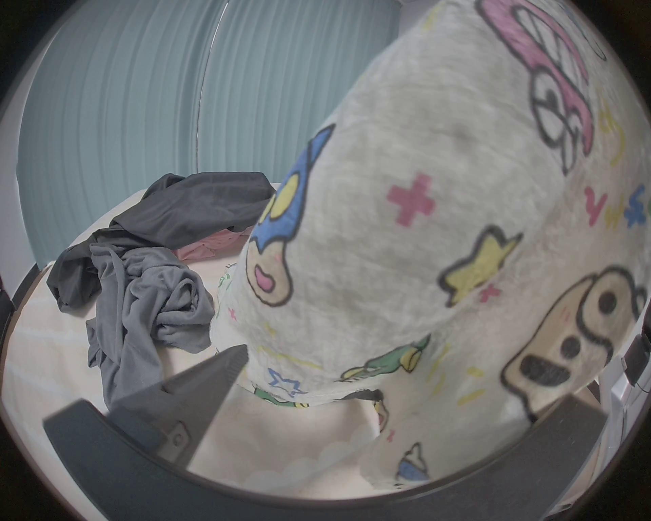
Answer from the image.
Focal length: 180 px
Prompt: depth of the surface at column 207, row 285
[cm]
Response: approx. 21.3cm

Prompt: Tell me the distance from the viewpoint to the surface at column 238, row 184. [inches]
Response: approx. 12.4in

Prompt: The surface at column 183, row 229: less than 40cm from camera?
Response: yes

